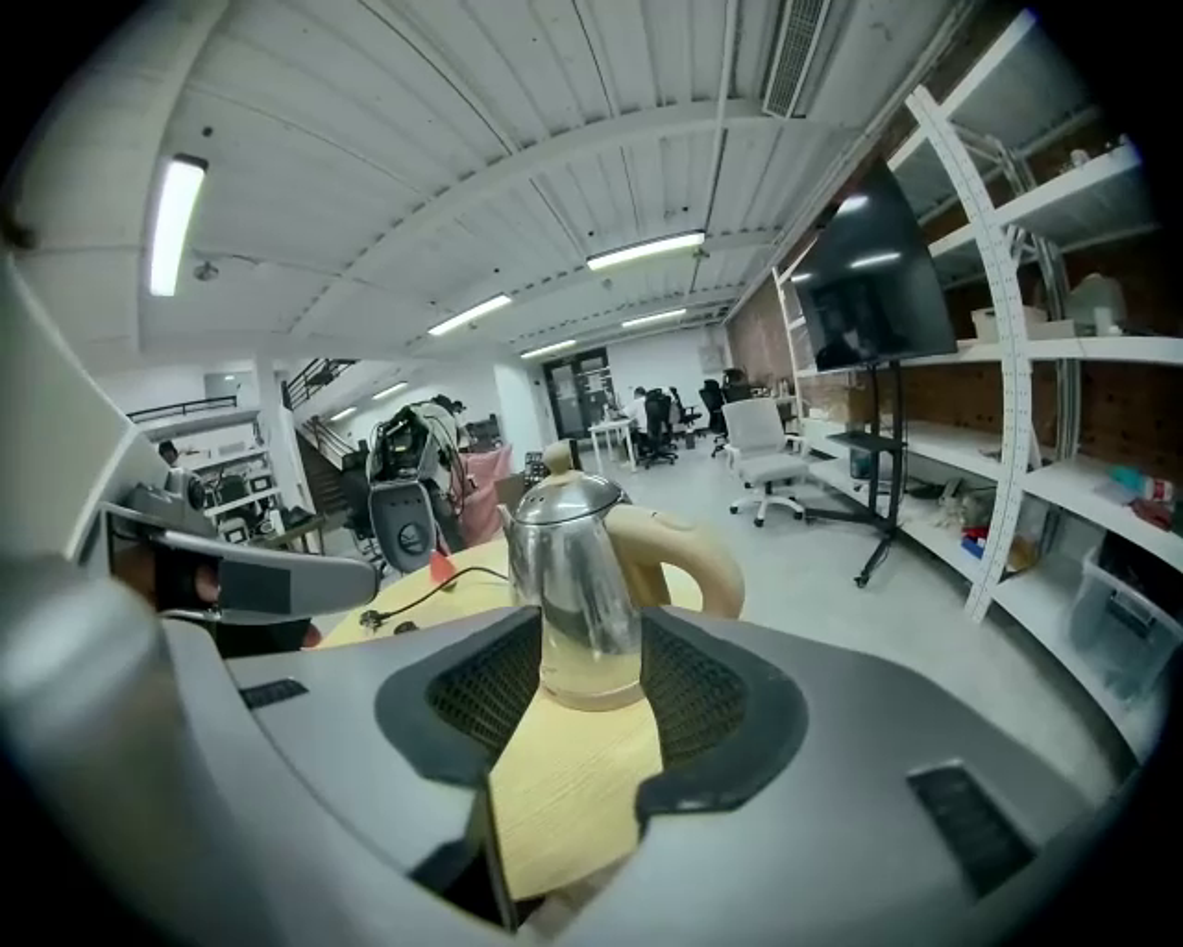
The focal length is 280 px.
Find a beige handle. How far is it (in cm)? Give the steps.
Pixel: (647, 537)
Edges: (615, 552), (740, 569)
Span in pixels = √((740 − 615)² + (569 − 552)²) = 126 px
Actual span ≈ 8.3 cm
Depth = focal length × actual span ÷ span in pixels = 280 × 8.3 ÷ 126 = 18.4 cm
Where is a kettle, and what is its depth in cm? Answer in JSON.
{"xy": [588, 553], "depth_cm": 19.7}
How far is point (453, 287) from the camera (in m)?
2.958
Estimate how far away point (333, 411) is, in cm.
463.5
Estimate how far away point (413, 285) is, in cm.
259.4
